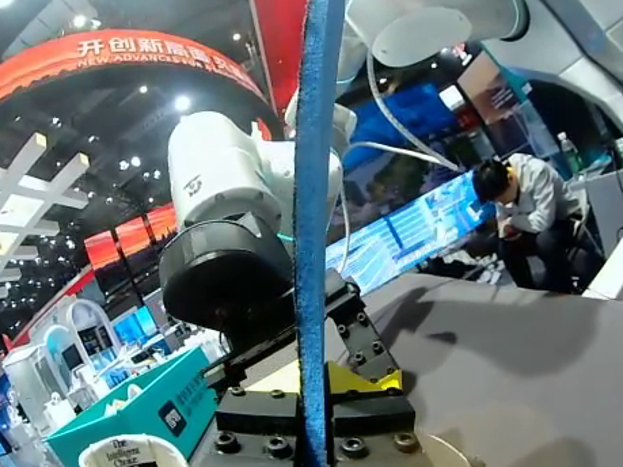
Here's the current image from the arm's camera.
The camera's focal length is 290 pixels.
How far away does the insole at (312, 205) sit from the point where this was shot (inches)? roughly 2.8 inches
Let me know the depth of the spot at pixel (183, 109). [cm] roughly 477.5 centimeters
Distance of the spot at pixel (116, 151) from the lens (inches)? roughly 180.2 inches
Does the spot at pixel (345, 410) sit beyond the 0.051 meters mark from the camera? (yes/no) yes
